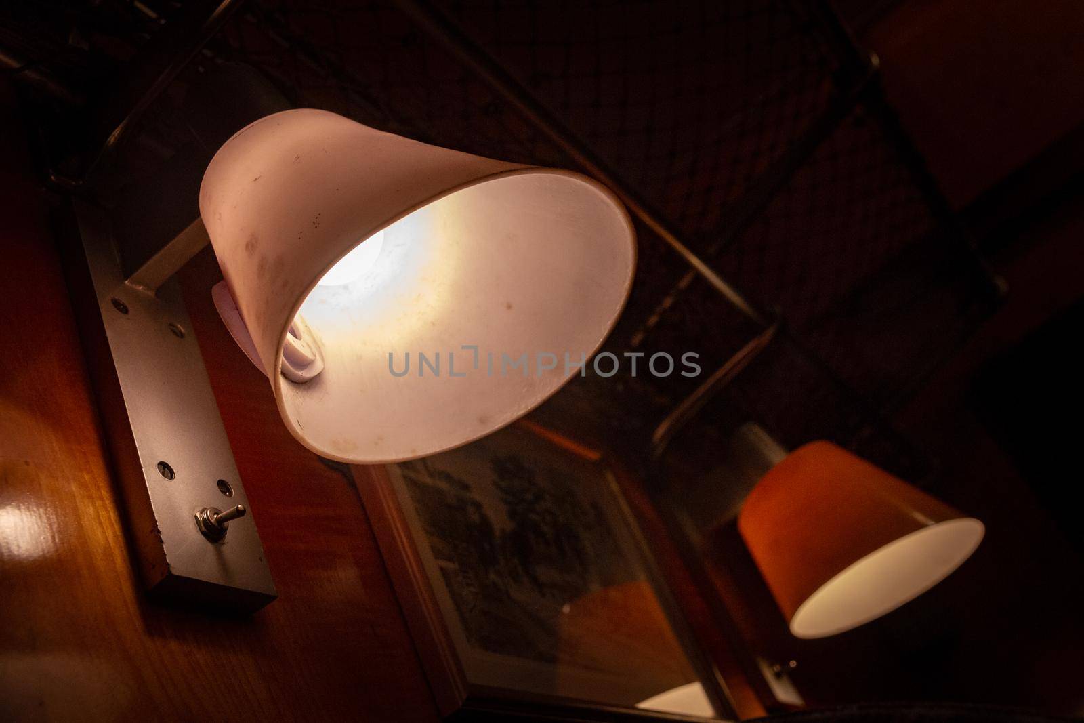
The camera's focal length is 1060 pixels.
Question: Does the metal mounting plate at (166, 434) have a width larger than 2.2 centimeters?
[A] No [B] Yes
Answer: B

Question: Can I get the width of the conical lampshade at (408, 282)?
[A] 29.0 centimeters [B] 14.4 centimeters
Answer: B

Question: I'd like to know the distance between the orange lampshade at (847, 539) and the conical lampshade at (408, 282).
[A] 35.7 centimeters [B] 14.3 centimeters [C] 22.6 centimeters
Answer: A

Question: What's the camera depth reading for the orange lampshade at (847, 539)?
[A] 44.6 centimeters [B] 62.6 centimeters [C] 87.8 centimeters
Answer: B

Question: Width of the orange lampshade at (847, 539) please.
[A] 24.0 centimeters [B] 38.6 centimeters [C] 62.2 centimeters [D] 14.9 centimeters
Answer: D

